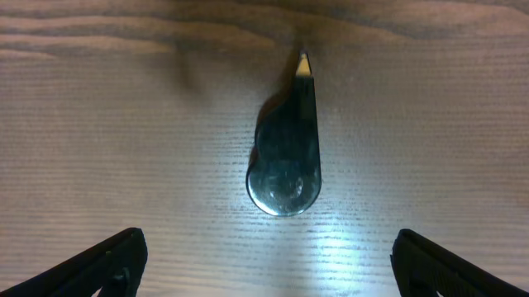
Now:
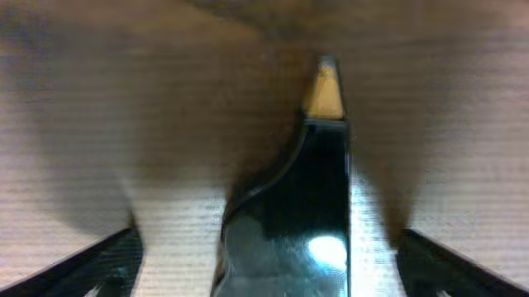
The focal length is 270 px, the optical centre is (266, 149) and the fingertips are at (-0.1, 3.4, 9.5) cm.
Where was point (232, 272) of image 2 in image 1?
[259, 156]
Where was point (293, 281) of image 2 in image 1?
[289, 161]
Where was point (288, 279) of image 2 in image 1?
[287, 161]
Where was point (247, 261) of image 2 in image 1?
[267, 149]
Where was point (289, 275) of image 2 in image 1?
[288, 159]
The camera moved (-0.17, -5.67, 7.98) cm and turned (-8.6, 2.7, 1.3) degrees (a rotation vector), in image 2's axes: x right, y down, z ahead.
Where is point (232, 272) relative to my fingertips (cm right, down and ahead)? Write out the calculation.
In image 1: (259, 156)
Lens distortion: small
Without the rotation = (259, 156) rotated by (8.6, -2.7, -1.3) degrees = (246, 116)
Shift in y = 116 - 272 = -156 px
Pixels from centre = 116 - 149 = -33 px
Depth = (focal length * move down - pixels from centre * move ahead) / shift = (270 * (-5.67) - (-33) * 7.98) / (-156) = (-1530.9 - (-263.34)) / (-156) = -1267.56 / (-156) = 8.1 cm
Right of the camera = (x - centre x) * depth / focal length = (232 - 266) * 8.1 / 270 = -1.0 cm
Down from the camera = (y - centre y) * depth / focal length = (272 - 149) * 8.1 / 270 = 3.7 cm
Offset = (right, down, depth) - fingertips = (-1.0, 3.7, 8.1) - (-0.1, 3.4, 9.5) = (-0.9, 0.3, -1.4) cm
Between the fingers? yes
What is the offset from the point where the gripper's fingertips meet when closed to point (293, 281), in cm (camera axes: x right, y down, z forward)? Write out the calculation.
In image 1: (289, 161)
Lens distortion: small
Without the rotation = (289, 161) rotated by (8.6, -2.7, -1.3) degrees = (276, 120)
Shift in y = 120 - 281 = -161 px
Pixels from centre = 120 - 149 = -29 px
Depth = (focal length * move down - pixels from centre * move ahead) / shift = (270 * (-5.67) - (-29) * 7.98) / (-161) = (-1530.9 - (-231.42)) / (-161) = -1299.48 / (-161) = 8.1 cm
Right of the camera = (x - centre x) * depth / focal length = (293 - 266) * 8.1 / 270 = 0.8 cm
Down from the camera = (y - centre y) * depth / focal length = (281 - 149) * 8.1 / 270 = 4.0 cm
Offset = (right, down, depth) - fingertips = (0.8, 4.0, 8.1) - (-0.1, 3.4, 9.5) = (0.9, 0.6, -1.4) cm
Between the fingers? yes
